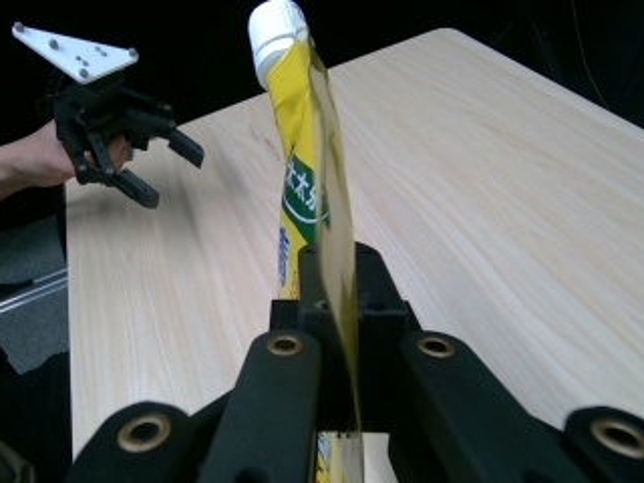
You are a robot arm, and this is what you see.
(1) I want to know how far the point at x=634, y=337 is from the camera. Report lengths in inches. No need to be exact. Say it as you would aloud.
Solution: Thirteen inches.
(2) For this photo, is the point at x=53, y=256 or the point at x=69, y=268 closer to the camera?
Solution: The point at x=69, y=268.
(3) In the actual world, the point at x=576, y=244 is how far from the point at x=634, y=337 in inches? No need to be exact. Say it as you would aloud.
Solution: Three inches.
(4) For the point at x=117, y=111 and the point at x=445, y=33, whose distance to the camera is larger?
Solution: The point at x=445, y=33.
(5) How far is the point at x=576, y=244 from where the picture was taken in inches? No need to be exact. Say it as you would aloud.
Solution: Fifteen inches.
